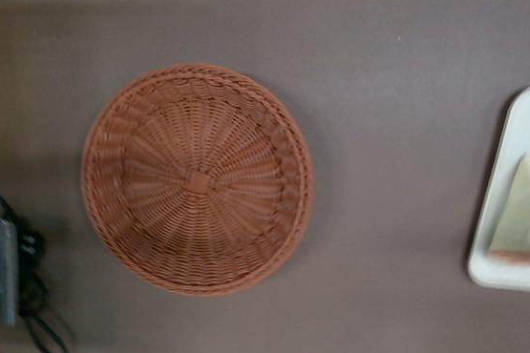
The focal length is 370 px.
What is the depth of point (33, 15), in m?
0.47
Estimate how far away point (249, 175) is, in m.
0.49
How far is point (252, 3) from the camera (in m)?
0.45
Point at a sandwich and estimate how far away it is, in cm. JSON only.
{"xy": [521, 210], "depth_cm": 47.9}
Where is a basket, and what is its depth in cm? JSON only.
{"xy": [198, 176], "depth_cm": 49.6}
